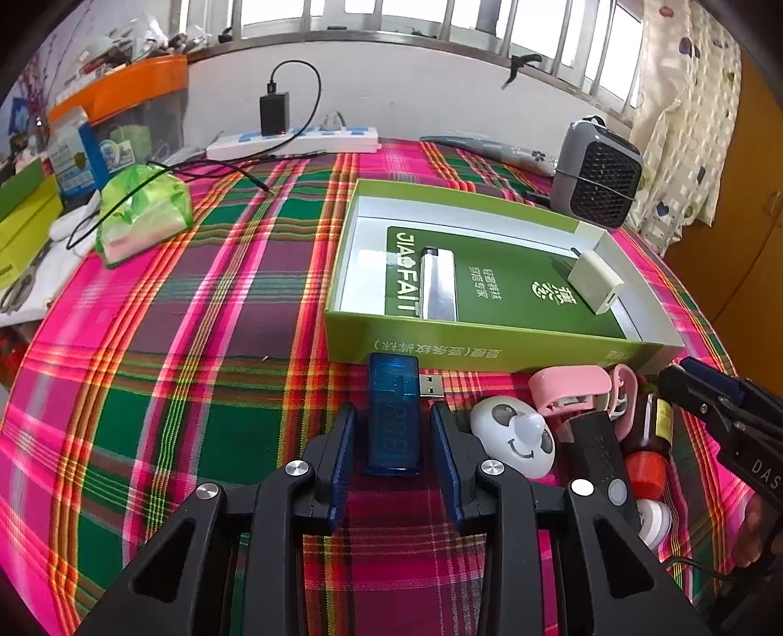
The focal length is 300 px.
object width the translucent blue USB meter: 2 cm.
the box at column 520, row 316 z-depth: 18 cm.
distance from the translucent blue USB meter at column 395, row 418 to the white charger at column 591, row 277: 19 cm.
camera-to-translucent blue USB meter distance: 12 cm.
